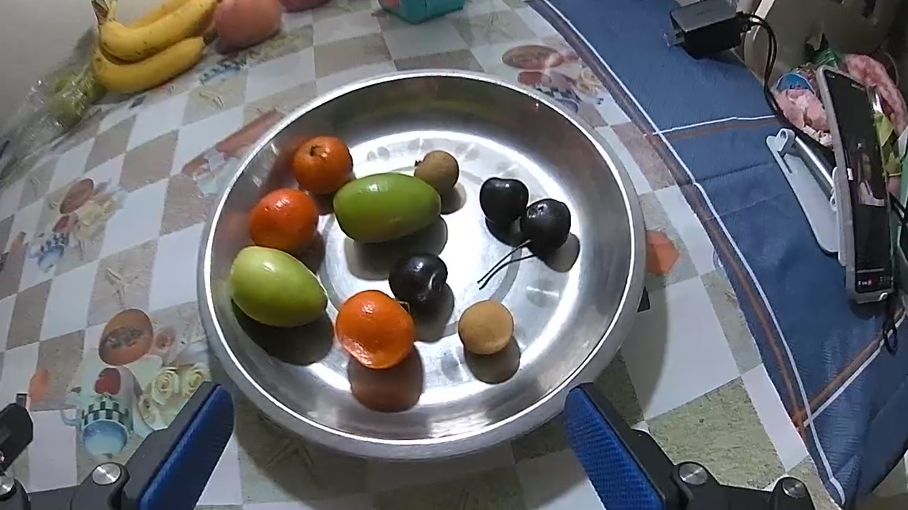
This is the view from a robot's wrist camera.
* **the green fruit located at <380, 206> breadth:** 3.5 cm.
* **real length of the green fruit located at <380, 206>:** 5.3 cm.
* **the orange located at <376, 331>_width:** 3.6 cm.
